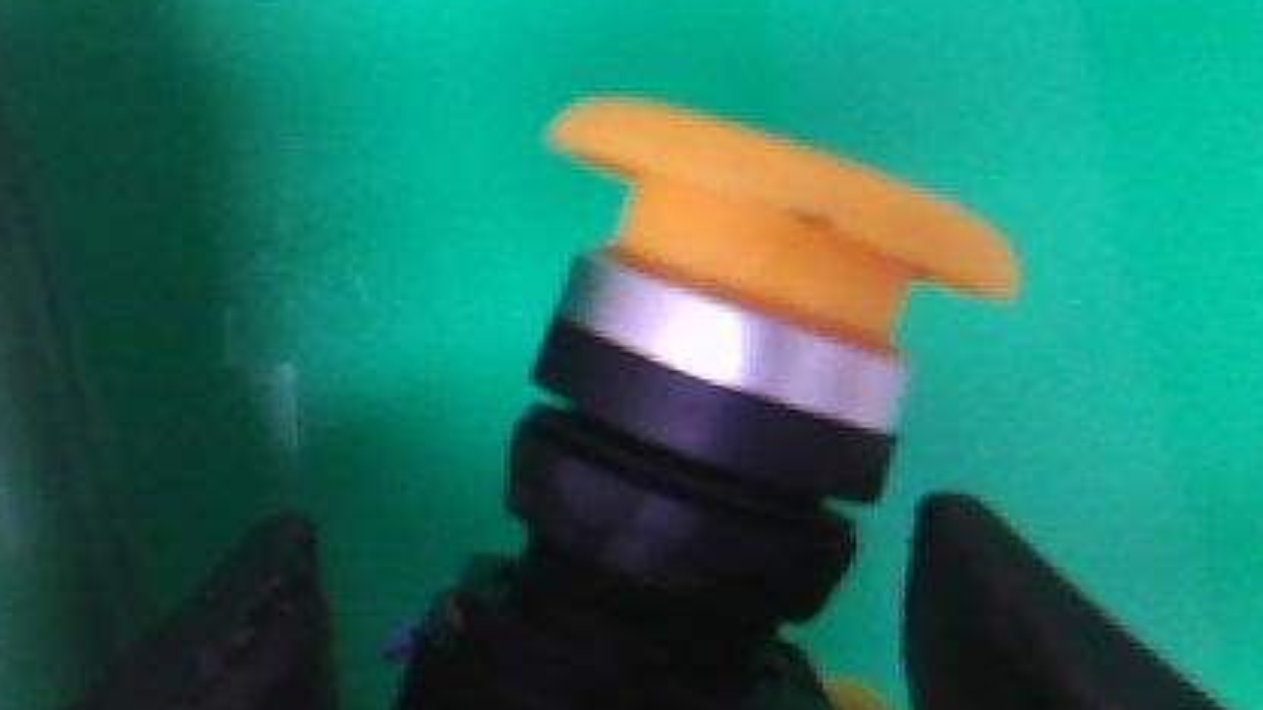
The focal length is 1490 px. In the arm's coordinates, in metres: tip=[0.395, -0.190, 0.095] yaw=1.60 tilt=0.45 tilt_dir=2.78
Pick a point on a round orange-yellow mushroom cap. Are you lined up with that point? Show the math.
Round orange-yellow mushroom cap: pixel (778, 232)
Where the gripper would land: (647, 626)
Gap right in the picture ≈ 0.008 m
Gap up in the picture ≈ 0.031 m
Picture right, in the arm's axes = (cos(yaw), sin(yaw)) = (cos(1.60), sin(1.60)) = (-0.029, 1.000)
Picture up, in the arm's axes = (-sin(yaw), cos(yaw)) = (-1.000, -0.029)
Move = gap right * picture right + gap up * picture up = 0.008 * (-0.029, 1.000) + 0.031 * (-1.000, -0.029) = (-0.031, 0.007) m
New position = tip + move = (0.395, -0.190) + (-0.031, 0.007) = (0.364, -0.183) m
Length of the move = sqrt((-0.031)^2 + 0.007^2) = 0.032 m
Lined up (within 0.02 m)? 0.032 >= 0.02, so no
